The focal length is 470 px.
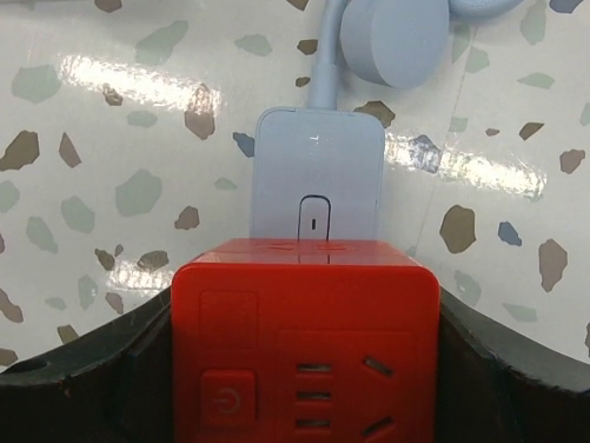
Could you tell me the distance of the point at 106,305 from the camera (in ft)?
0.626

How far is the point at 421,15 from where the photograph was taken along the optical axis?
5.78 inches

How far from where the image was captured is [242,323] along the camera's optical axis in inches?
4.00

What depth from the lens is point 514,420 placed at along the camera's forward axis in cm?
6.7

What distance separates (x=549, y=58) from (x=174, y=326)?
16.9cm

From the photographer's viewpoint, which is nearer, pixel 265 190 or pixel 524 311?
pixel 265 190

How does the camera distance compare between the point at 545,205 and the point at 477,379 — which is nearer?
the point at 477,379

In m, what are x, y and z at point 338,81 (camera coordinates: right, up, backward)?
(0.016, 0.050, -0.166)

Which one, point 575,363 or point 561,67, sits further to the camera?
point 561,67

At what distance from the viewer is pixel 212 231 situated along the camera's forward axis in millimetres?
187

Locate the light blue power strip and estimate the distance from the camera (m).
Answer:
[317, 191], 0.156 m

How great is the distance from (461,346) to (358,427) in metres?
0.030

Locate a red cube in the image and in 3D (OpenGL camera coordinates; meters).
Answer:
(305, 384), at (0.002, -0.036, -0.101)

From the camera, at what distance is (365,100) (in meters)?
0.180

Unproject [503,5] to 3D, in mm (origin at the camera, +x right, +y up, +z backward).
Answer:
(71, 74, -155)

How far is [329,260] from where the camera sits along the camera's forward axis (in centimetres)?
10.7

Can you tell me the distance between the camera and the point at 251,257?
112mm

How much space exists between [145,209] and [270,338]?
0.106 metres
